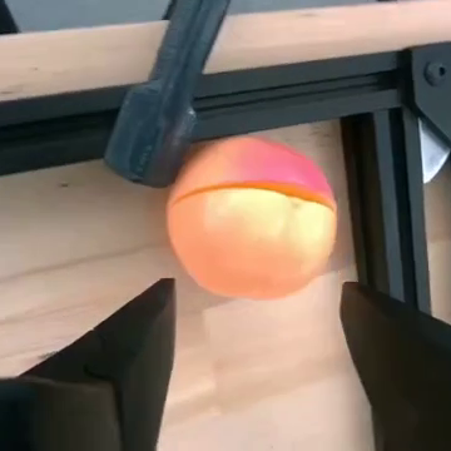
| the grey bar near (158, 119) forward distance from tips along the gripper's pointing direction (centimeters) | 2.1 |
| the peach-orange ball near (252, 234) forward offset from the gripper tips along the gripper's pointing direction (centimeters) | 0.9 |
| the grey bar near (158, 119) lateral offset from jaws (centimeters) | left: 2.6 |
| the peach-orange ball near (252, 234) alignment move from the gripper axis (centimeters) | left: 0.0, up: 1.5 |
